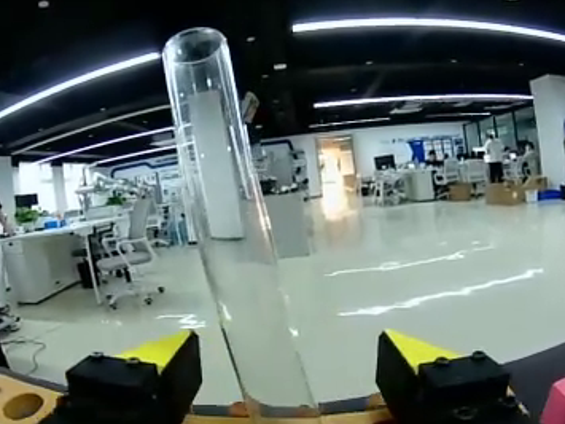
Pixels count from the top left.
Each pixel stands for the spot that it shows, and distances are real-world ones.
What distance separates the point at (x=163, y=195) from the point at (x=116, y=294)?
Approx. 2.77 m

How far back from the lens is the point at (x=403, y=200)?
Approx. 5.74 m

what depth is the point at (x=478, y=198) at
Approx. 5.48 m

